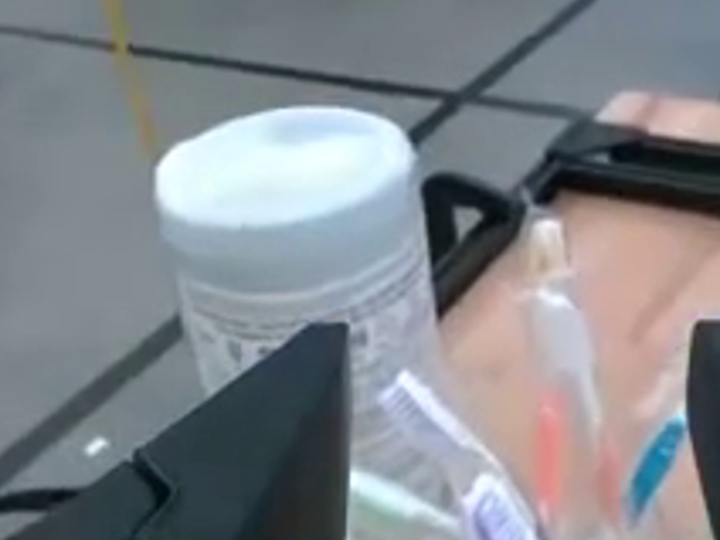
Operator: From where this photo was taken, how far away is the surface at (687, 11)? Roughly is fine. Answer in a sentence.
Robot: The surface at (687, 11) appears at a camera distance of 3.4 m.
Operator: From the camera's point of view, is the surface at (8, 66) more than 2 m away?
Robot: yes
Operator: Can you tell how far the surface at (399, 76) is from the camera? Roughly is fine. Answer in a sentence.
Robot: In this image, the depth of the surface at (399, 76) is roughly 3.2 m.
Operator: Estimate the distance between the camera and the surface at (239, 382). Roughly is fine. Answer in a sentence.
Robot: The depth of the surface at (239, 382) is 0.1 m.
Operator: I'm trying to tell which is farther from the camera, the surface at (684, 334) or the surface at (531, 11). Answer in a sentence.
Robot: In this photo, of the surface at (684, 334) and the surface at (531, 11), the more distant one is the surface at (531, 11).
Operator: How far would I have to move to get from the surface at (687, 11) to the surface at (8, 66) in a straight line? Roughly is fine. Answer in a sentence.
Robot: From the surface at (687, 11) to the surface at (8, 66) it is 2.3 m.
